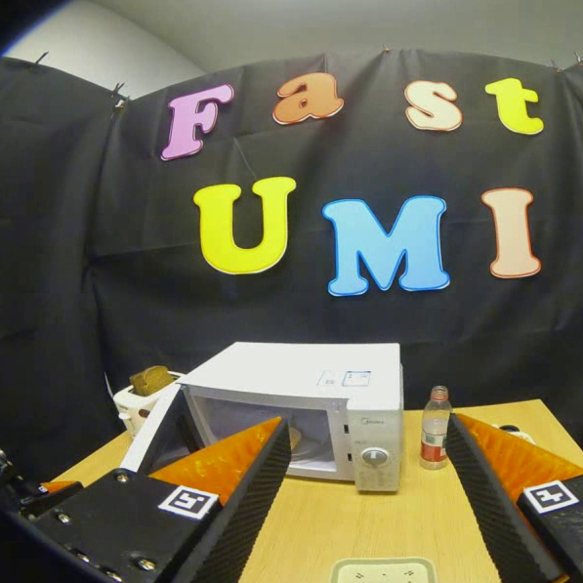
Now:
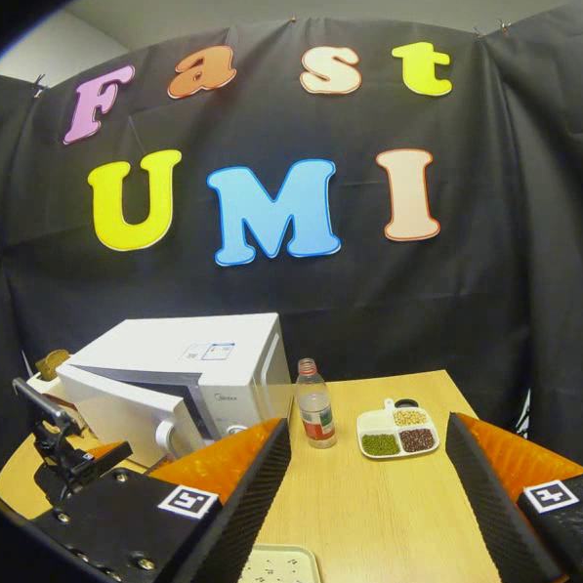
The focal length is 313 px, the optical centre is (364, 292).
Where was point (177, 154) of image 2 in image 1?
[291, 182]
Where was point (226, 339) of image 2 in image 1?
[359, 367]
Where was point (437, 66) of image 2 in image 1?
[527, 104]
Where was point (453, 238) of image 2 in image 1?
[551, 275]
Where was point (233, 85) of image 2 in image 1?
[342, 115]
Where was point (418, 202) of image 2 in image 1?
[521, 241]
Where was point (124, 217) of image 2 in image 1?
[235, 240]
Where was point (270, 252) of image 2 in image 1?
[383, 285]
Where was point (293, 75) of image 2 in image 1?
[398, 109]
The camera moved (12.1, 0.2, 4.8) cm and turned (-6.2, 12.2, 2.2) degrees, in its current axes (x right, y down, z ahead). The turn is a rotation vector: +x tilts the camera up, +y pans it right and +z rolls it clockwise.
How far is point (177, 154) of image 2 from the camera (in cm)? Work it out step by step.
Same point in image 1: (291, 182)
Lens distortion: too large to triangulate
Estimated depth ≈ 68.7 cm
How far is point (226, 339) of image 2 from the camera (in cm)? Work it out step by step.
Same point in image 1: (359, 367)
Lens distortion: too large to triangulate
Estimated depth ≈ 52.9 cm
